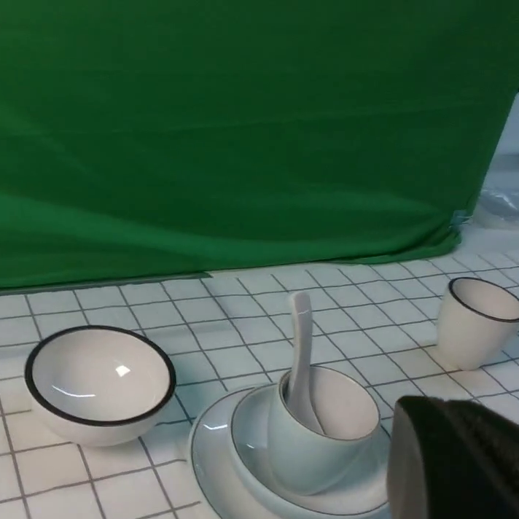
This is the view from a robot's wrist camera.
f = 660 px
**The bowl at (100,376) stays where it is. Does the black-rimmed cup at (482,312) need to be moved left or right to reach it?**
left

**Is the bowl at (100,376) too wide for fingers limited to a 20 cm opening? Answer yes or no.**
no

